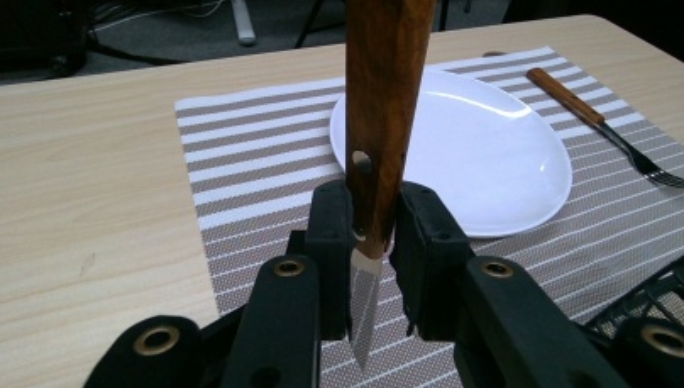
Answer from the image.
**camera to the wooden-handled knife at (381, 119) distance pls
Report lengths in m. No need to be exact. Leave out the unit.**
0.08

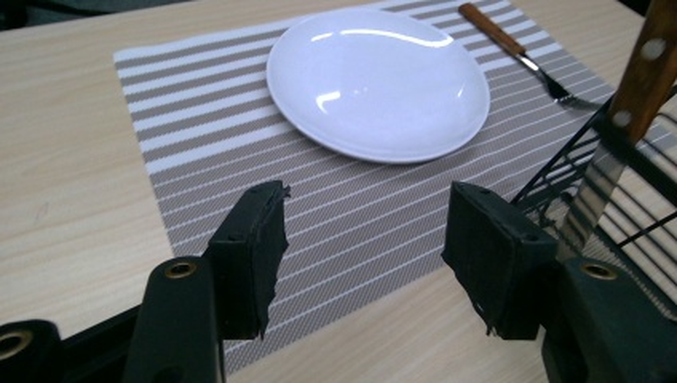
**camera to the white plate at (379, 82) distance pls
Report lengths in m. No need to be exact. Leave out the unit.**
0.33

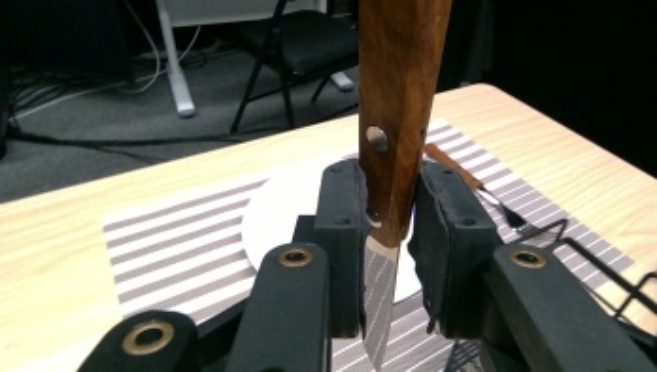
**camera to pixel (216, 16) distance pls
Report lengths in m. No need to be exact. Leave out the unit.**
1.97

